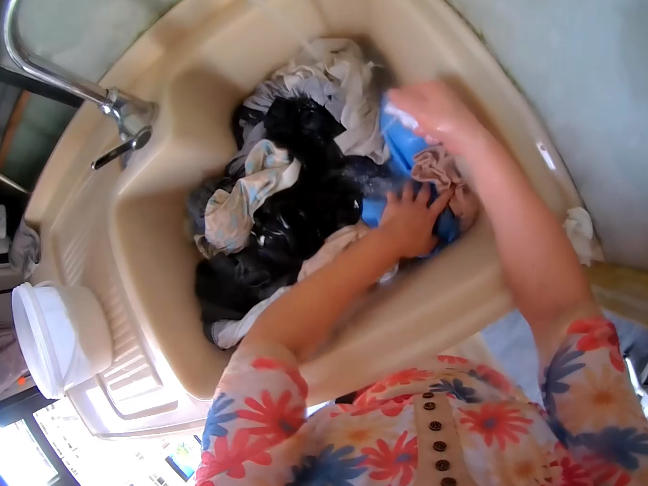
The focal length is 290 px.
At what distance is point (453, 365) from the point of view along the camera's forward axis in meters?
0.43

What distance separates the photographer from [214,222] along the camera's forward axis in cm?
44.9

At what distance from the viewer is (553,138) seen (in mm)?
234

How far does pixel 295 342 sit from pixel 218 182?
334mm

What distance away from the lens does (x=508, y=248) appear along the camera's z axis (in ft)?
0.79

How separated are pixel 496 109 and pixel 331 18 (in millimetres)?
317

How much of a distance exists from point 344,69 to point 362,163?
0.513 ft

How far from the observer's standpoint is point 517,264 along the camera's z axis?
232 mm

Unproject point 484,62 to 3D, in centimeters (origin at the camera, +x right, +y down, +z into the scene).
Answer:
(18.0, -21.2, 25.5)

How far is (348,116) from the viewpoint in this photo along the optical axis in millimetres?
411

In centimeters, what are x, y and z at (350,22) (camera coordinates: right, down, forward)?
(3.0, -37.7, 39.7)

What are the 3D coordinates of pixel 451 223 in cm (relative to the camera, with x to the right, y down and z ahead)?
(19.9, -3.0, 42.8)

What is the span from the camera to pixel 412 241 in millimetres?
380

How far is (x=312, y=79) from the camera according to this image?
1.309 feet

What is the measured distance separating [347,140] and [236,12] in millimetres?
296

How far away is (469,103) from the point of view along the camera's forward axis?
10.96 inches
